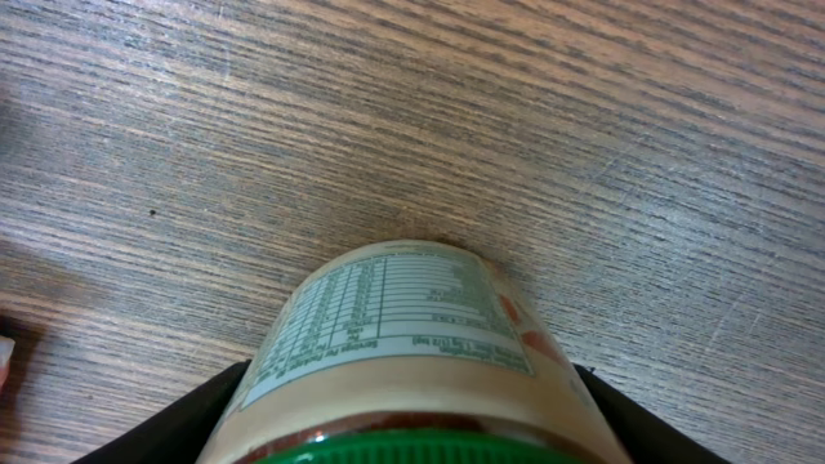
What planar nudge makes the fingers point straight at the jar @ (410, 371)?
right: 1 mm, then up: 29 mm
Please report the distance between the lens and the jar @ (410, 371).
59 mm
